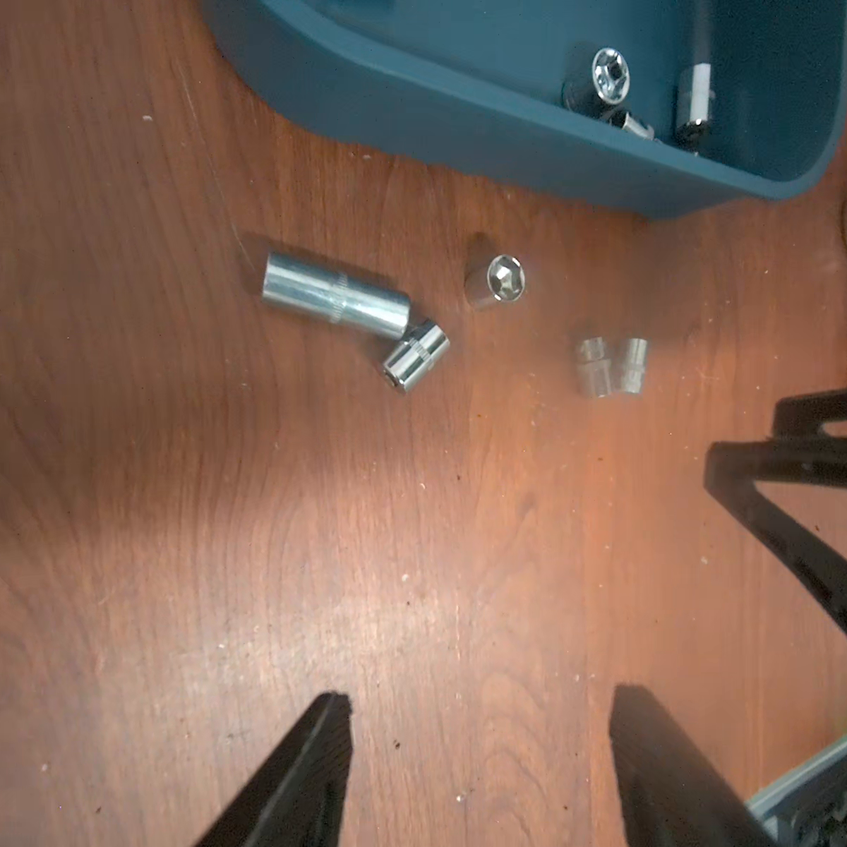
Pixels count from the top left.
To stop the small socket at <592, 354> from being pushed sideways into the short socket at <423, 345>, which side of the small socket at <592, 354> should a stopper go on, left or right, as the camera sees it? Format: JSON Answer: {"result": "left"}
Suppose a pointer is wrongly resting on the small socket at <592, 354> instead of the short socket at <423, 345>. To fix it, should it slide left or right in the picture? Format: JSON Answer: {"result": "left"}
